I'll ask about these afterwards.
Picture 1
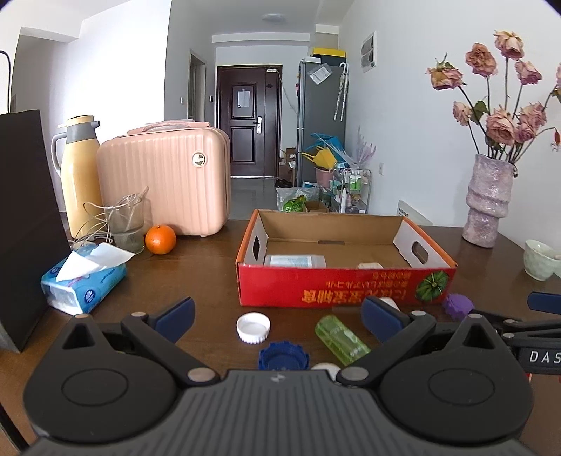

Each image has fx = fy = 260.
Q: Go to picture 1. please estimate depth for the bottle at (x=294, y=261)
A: 35.2 cm.
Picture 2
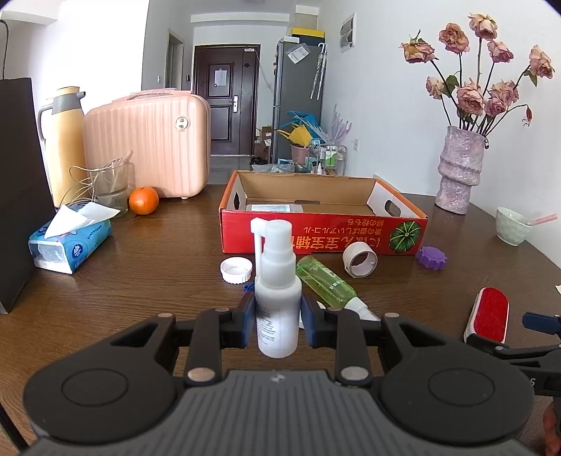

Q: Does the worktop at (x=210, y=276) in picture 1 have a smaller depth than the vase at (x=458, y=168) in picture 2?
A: Yes.
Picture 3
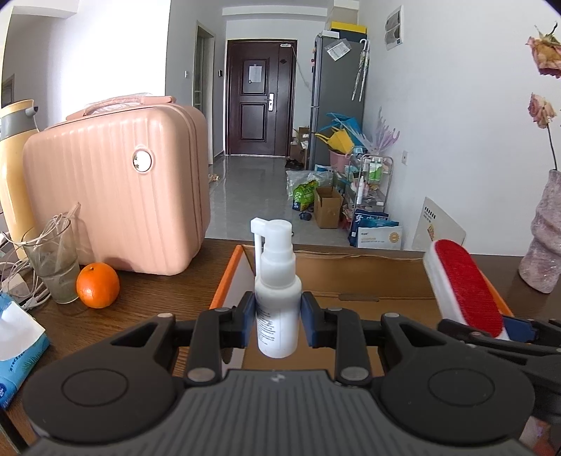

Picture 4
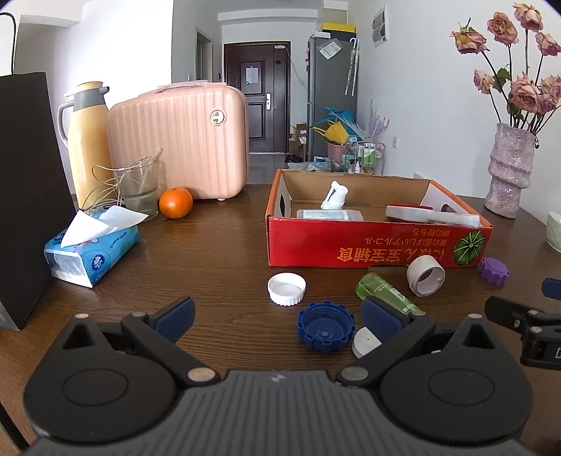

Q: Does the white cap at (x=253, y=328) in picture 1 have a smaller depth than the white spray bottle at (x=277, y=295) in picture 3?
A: No.
